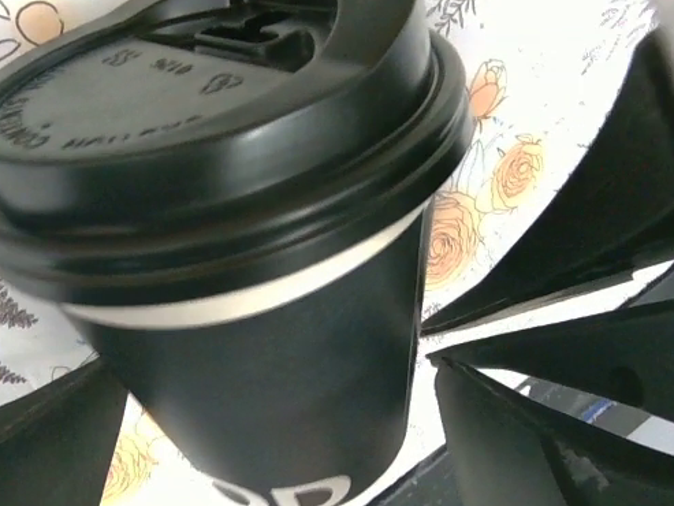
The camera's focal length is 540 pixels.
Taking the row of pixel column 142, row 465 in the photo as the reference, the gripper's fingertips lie above it.
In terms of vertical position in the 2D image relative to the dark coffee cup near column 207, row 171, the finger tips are further down.
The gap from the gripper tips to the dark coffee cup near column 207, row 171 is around 8.7 centimeters.
